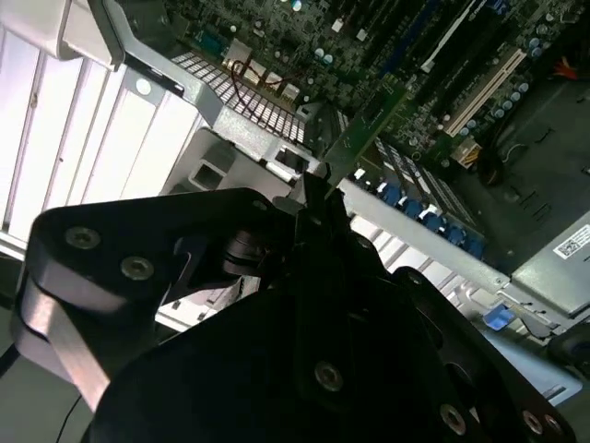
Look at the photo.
**Would you say point (x=269, y=259) sits under 3 in away from the camera? (yes/no)**
No

**What's the distance to point (x=220, y=168) from the camera position? Report lengths in inches. Number only.**
14.2

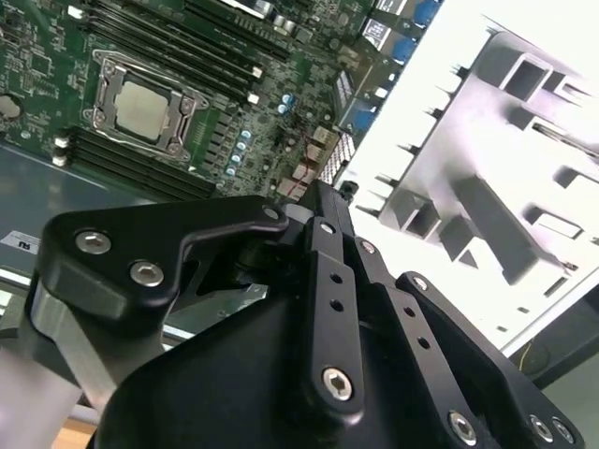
**Would you say point (x=491, y=123) sits under 10 in away from the camera? (yes/no)**
No

**What's the distance to point (x=198, y=93) from the camera position? Report lengths in inches. Number only.**
12.7

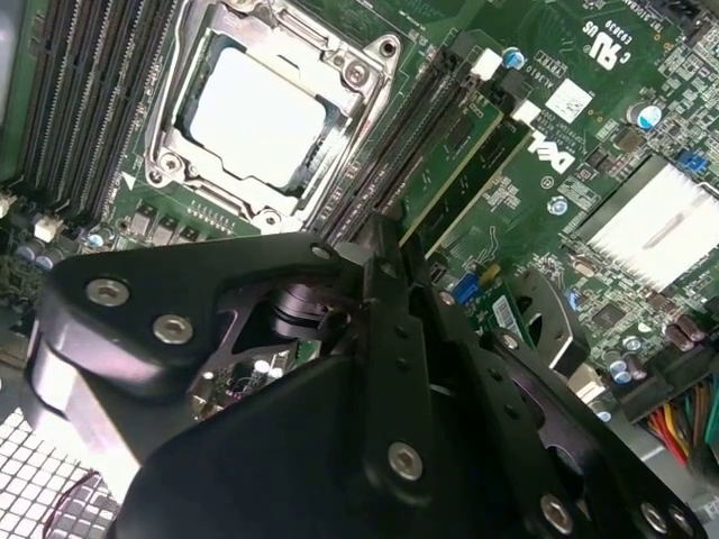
**Would you say point (x=242, y=317) sits under 5 in away from the camera? (yes/no)**
Yes

**What's the distance to point (x=407, y=37) from the camera position? Report lengths in inches. Number only.**
6.2

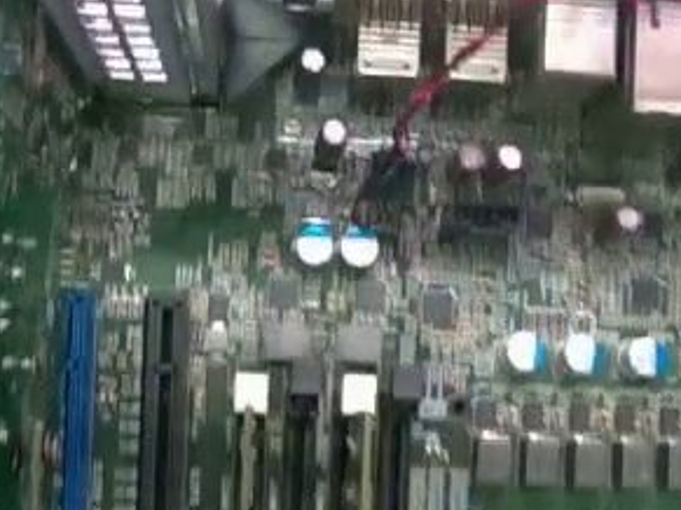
**Would you say point (x=567, y=359) sits under 10 in away from the camera? (yes/no)**
Yes

**What's the distance to point (x=281, y=396) from the camera position? Report lengths in inches. Number only.**
7.6

